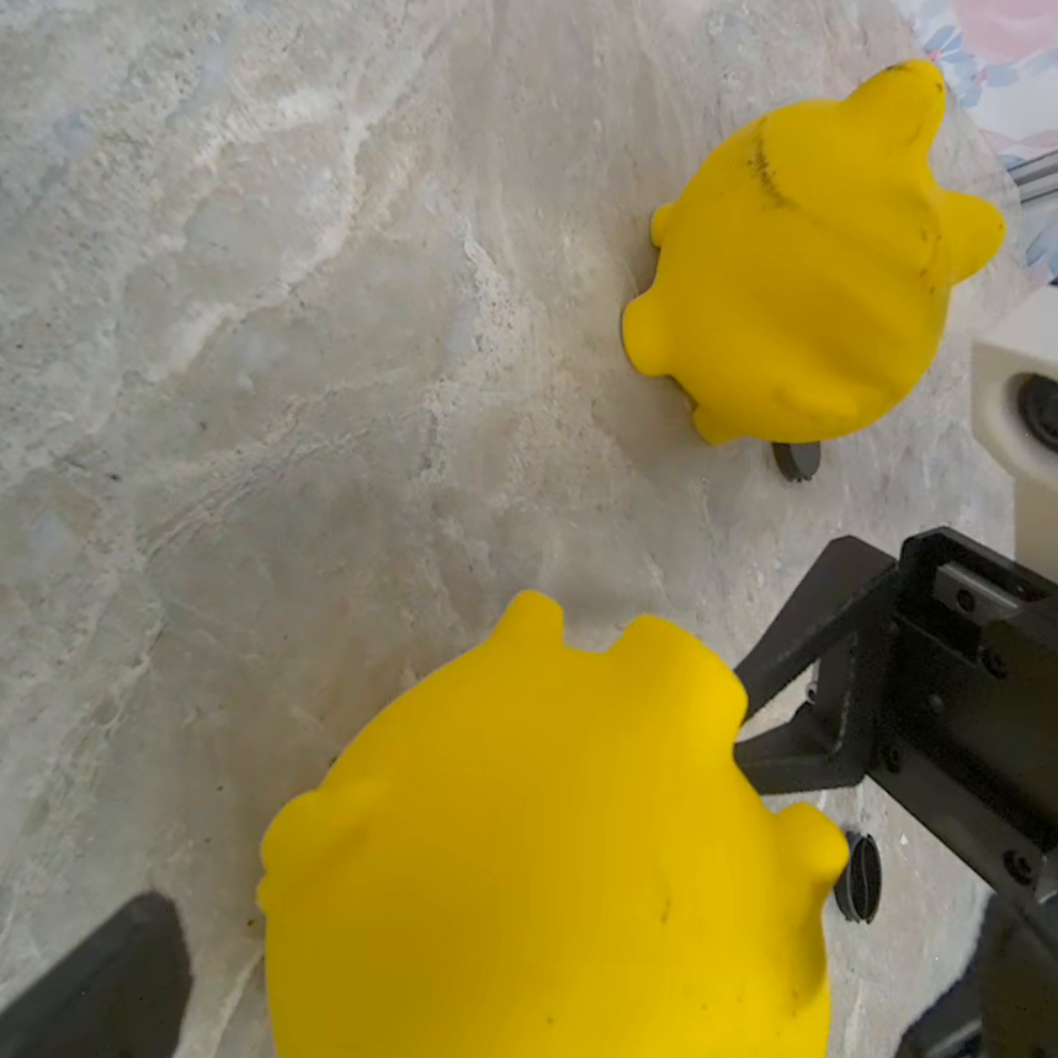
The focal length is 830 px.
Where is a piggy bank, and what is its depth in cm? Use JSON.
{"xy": [813, 239], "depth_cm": 25.4}
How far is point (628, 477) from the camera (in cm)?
29.3
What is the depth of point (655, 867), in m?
0.138
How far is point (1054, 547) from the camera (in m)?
0.190
